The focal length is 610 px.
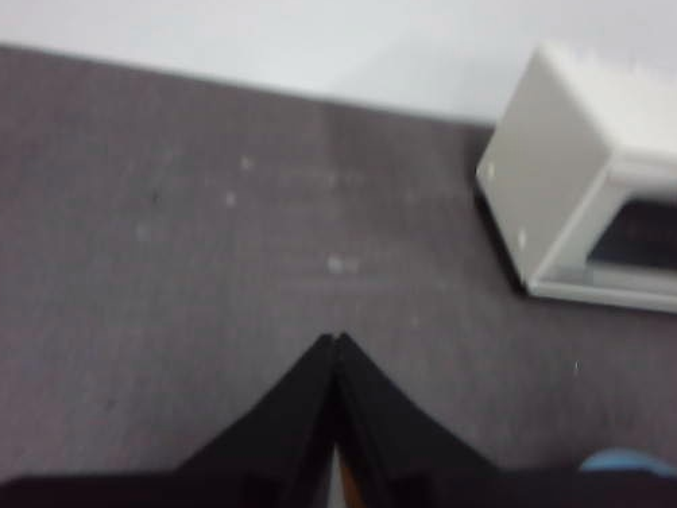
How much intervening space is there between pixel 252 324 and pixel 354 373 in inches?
16.74

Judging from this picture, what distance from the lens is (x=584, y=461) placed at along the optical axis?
505mm

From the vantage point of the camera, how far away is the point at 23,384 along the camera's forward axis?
43.7 centimetres

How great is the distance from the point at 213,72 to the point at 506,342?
1.673 feet

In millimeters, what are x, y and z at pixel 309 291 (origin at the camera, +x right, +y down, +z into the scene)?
(-27, 35, 570)

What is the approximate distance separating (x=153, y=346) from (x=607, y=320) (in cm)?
45.0

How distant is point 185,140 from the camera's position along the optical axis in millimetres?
693

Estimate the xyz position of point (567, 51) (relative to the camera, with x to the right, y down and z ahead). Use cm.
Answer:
(23.3, -20.6, 62.1)

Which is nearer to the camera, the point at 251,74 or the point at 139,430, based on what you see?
the point at 139,430

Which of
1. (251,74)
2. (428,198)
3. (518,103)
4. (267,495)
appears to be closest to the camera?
(267,495)

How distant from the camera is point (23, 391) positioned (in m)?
0.43

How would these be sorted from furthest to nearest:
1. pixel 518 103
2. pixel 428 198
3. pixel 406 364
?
pixel 428 198 > pixel 518 103 > pixel 406 364

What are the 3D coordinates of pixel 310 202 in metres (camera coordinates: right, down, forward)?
(-0.030, -0.056, 0.667)

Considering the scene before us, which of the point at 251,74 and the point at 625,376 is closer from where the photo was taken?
the point at 625,376

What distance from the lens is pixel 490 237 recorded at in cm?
69.6

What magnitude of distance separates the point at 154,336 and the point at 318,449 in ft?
1.37

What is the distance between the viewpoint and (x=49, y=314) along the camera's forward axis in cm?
48.4

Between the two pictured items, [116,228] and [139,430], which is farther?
[116,228]

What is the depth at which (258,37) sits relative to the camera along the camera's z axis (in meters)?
0.78

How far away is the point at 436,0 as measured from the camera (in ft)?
2.52

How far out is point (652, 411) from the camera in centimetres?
56.1

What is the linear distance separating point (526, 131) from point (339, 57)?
0.968 ft

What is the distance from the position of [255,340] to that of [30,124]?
35.8 centimetres
